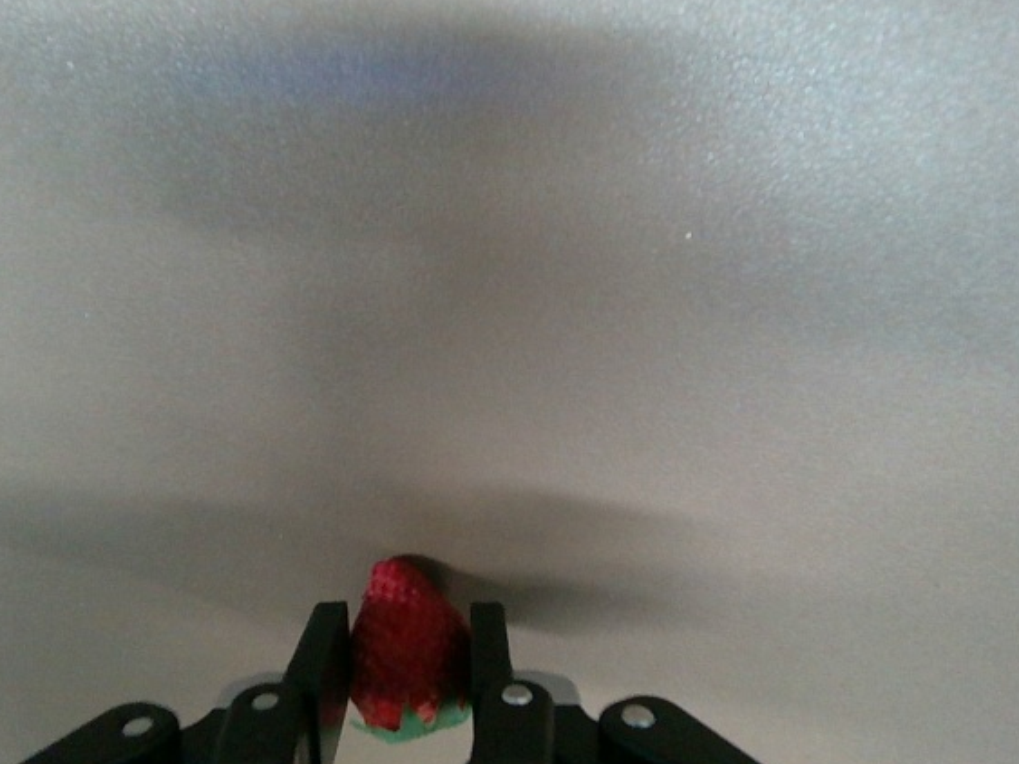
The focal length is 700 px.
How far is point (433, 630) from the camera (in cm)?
15.2
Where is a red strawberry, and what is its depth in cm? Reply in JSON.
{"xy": [411, 638], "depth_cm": 15.1}
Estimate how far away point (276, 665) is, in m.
0.181
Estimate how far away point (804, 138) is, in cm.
11.5
